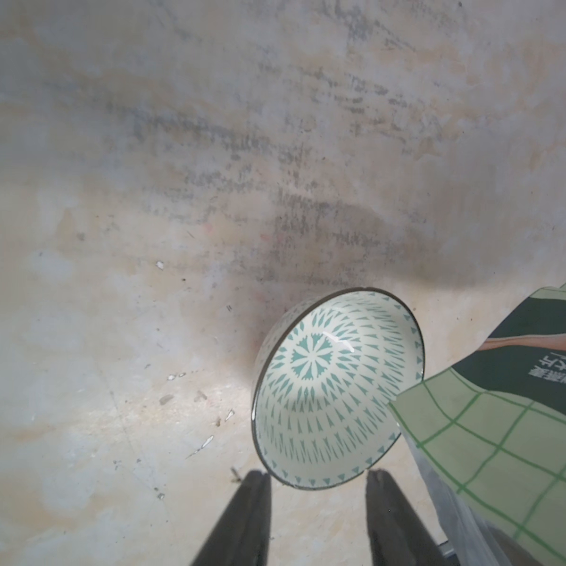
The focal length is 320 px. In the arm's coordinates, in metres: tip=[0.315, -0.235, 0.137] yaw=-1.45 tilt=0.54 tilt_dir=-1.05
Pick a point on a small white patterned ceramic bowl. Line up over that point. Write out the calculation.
Small white patterned ceramic bowl: pixel (341, 356)
Going straight down, the gripper lands at: (213, 337)
Error right in the picture ≈ 0.087 m
Error up in the picture ≈ -0.027 m
Picture right, in the arm's axes = (cos(yaw), sin(yaw)) = (cos(-1.45), sin(-1.45)) = (0.121, -0.993)
Picture up, in the arm's axes = (-sin(yaw), cos(yaw)) = (0.993, 0.121)
Move = error right × picture right + error up × picture up = 0.087 × (0.121, -0.993) + (-0.027) × (0.993, 0.121) = (-0.016, -0.090) m
Target = tip + move = (0.315, -0.235) + (-0.016, -0.090) = (0.299, -0.325) m
Distance to move = √((-0.016)² + (-0.090)²) = 0.091 m
Already lined up (within 0.02 m)? 0.091 ≥ 0.02, so no
